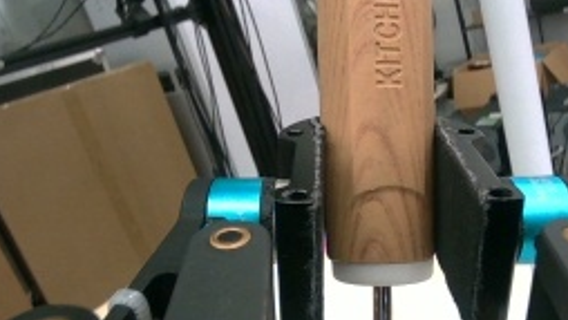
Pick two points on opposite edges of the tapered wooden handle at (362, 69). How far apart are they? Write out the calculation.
True size ~ 2.1 cm
Edge pixels: (320, 69), (432, 69)
Apparent size = 432 - 320 = 112 px
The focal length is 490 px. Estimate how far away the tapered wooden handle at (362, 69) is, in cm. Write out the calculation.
Distance = focal length * true size / apparent size = 490 * 2.1 / 112 = 9.2 cm
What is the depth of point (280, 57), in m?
2.356
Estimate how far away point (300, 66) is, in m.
2.476
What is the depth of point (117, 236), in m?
1.894
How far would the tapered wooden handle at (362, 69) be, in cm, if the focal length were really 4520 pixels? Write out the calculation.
Distance = focal length * true size / apparent size = 4520 * 2.1 / 112 = 84.8 cm
